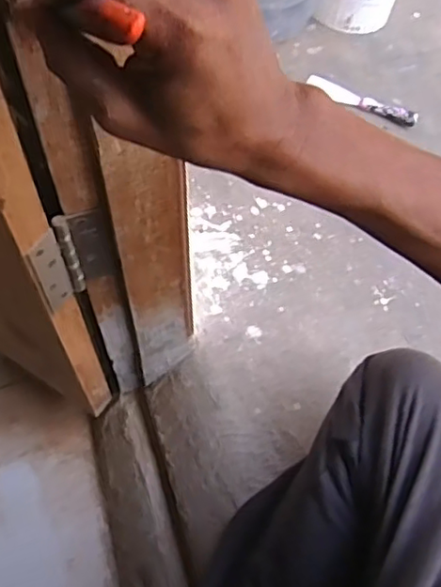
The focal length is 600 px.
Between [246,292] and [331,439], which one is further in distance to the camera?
[246,292]

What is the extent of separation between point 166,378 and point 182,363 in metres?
0.030

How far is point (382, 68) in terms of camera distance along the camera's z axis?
41.98 inches

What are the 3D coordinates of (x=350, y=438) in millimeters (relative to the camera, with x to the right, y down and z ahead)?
(128, 141, 612)

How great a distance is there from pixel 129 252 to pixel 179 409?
28.5 centimetres

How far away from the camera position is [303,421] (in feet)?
2.425

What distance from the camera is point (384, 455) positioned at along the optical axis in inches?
23.16

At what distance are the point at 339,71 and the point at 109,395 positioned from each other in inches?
27.12

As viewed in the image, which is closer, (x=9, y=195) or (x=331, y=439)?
(x=9, y=195)

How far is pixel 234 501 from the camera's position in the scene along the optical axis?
2.283ft

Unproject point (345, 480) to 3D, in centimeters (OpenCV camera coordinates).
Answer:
(11.9, 17.7, 59.7)

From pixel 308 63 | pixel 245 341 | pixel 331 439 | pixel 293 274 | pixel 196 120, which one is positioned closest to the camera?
pixel 196 120

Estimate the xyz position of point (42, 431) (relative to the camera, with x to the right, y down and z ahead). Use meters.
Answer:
(-0.246, 0.189, 0.861)

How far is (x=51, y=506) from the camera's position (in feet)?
2.661

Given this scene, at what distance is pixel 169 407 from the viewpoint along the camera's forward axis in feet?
2.546

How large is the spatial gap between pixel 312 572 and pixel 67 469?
15.30 inches

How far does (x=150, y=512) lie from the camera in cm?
76.9

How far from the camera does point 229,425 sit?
0.728 meters

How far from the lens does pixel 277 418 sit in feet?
2.420

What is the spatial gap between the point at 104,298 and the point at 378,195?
1.265 ft

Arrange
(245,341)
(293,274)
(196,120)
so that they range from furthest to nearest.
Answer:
1. (293,274)
2. (245,341)
3. (196,120)

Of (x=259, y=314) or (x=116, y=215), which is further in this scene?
(x=259, y=314)

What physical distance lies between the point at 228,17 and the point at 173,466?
0.621 metres
